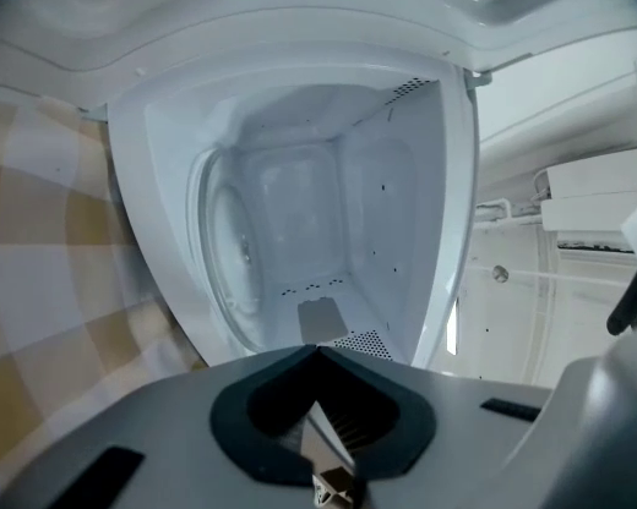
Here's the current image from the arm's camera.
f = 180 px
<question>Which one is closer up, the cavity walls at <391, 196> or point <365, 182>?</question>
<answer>Should be the cavity walls at <391, 196>.</answer>
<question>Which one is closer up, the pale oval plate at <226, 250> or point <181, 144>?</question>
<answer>Should be point <181, 144>.</answer>
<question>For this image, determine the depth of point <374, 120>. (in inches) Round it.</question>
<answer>6 in.</answer>
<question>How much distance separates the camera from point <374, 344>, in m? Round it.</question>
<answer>0.23 m or so.</answer>
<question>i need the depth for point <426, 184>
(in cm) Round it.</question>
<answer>It's 12 cm away.</answer>
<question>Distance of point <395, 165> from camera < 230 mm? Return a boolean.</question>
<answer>true</answer>
